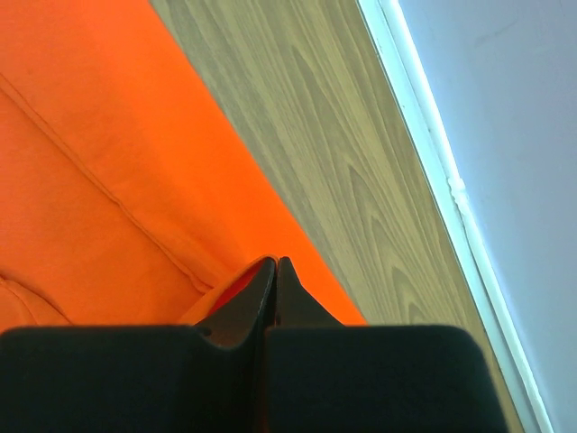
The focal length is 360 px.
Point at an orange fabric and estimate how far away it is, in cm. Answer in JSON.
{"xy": [137, 202], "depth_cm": 21.1}
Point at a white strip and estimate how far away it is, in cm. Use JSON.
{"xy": [385, 22], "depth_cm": 30.2}
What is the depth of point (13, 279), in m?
0.193
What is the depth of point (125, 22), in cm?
21.5
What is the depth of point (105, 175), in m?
0.205
